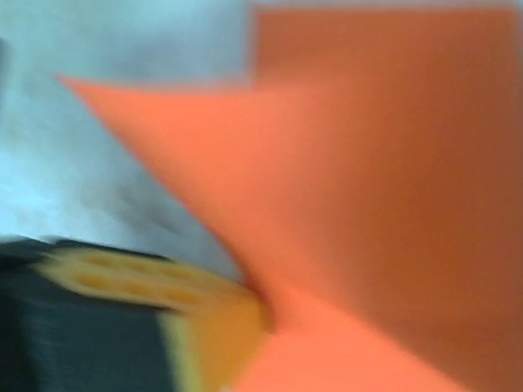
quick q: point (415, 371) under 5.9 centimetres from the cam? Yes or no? No.
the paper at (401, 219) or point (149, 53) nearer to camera The paper at (401, 219).
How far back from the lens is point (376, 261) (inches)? About 4.8 inches from the camera.
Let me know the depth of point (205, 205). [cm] Approximately 16.9 centimetres.
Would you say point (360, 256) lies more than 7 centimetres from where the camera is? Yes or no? Yes.
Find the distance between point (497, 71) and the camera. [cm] Roughly 9.7 centimetres from the viewpoint.
